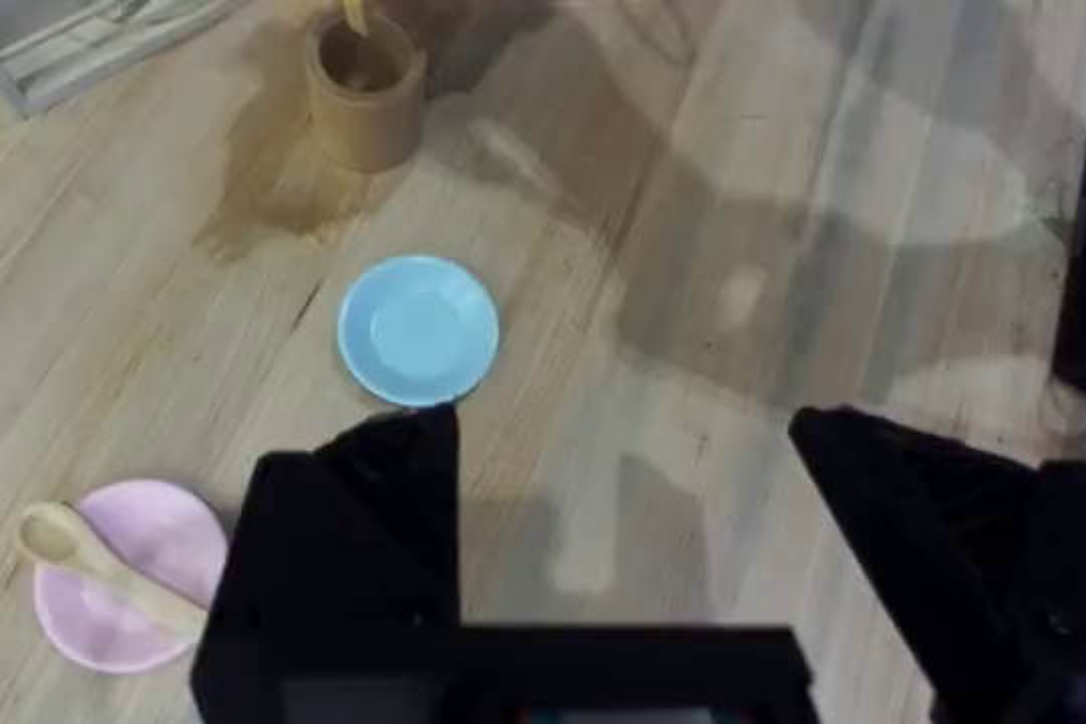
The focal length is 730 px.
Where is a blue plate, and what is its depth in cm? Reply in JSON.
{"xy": [419, 314], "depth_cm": 37.1}
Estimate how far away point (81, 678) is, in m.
0.31
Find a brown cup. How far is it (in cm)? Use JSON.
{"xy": [367, 71], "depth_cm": 38.4}
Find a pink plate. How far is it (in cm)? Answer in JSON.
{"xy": [151, 519], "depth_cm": 32.2}
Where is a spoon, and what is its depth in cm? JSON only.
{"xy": [57, 541], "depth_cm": 30.7}
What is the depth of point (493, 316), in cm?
36.7
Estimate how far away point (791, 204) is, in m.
0.42
